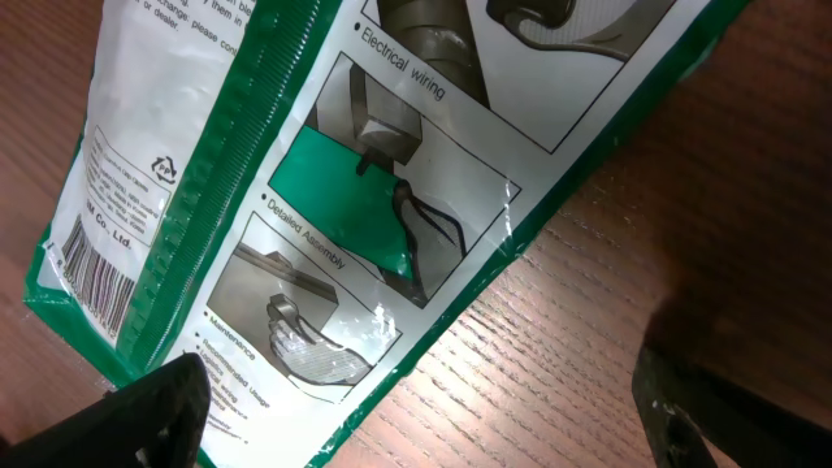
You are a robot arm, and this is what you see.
> distance from fingertips to the packet?
[a] 11.9 cm [b] 8.3 cm [c] 4.0 cm [d] 5.8 cm
[d] 5.8 cm
